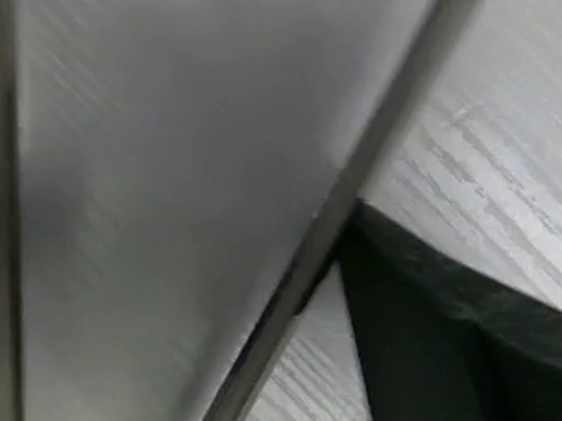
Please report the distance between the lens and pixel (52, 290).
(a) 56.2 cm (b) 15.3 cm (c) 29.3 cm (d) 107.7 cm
(b) 15.3 cm
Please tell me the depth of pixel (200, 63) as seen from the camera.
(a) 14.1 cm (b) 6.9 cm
(a) 14.1 cm
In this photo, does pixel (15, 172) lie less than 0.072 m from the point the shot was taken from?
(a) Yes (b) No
(b) No
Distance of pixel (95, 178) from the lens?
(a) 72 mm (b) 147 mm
(b) 147 mm
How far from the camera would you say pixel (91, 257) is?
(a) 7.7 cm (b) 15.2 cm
(b) 15.2 cm
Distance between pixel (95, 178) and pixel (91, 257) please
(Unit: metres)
0.017 m
